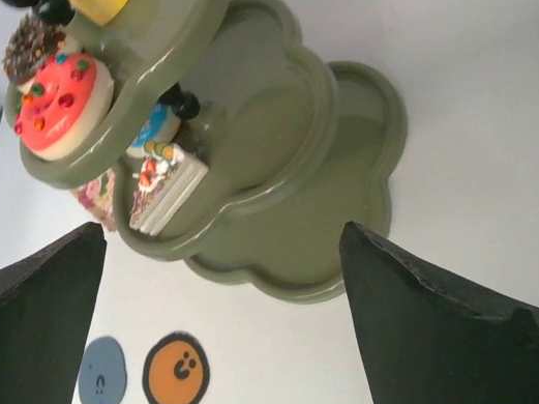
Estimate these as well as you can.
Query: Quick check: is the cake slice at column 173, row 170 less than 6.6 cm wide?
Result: yes
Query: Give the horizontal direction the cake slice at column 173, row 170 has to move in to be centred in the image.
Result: right
